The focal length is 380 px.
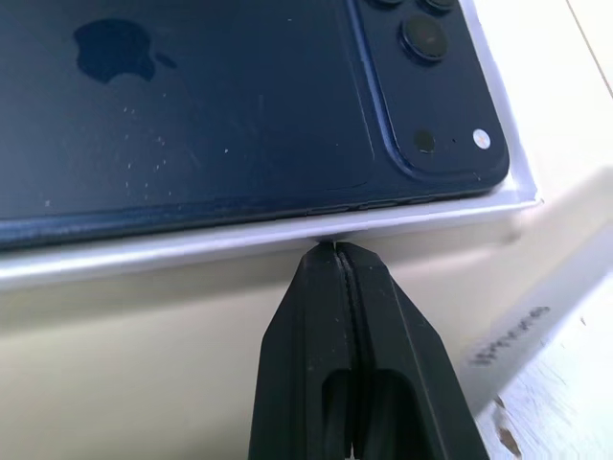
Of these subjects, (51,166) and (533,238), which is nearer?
(51,166)

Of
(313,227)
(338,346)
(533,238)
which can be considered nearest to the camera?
(338,346)

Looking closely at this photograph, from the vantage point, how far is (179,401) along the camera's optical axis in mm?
86

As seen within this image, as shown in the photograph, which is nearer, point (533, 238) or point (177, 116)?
point (177, 116)

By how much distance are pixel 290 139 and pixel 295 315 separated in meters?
0.041

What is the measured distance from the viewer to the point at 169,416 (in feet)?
0.279

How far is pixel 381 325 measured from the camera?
64mm

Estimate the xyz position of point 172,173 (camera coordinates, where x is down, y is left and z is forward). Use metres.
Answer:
(-0.011, 0.026, 0.076)

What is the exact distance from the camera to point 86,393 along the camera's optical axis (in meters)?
0.082

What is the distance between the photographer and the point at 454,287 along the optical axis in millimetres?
115

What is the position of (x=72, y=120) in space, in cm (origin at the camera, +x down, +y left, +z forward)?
(-2.1, 4.5, 7.3)

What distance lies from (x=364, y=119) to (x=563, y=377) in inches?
3.86

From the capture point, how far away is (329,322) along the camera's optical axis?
64 millimetres

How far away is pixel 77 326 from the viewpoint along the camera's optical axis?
0.085m

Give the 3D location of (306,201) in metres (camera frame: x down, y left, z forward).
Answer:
(-0.006, -0.001, 0.084)

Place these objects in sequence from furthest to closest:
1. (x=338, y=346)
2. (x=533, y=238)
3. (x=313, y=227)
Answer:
(x=533, y=238) → (x=313, y=227) → (x=338, y=346)

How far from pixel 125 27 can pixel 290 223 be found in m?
0.057

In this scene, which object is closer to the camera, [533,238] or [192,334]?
[192,334]

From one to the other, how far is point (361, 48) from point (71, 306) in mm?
95

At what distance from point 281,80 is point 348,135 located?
2.1 centimetres

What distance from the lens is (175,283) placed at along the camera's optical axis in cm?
8.8

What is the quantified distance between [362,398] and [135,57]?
0.081 metres

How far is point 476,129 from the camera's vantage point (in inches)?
4.20
